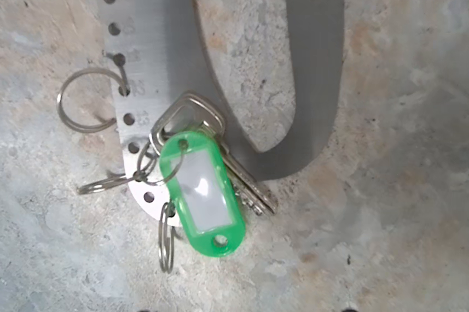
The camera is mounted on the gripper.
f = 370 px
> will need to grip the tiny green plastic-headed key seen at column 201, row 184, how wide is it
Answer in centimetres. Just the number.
2.2
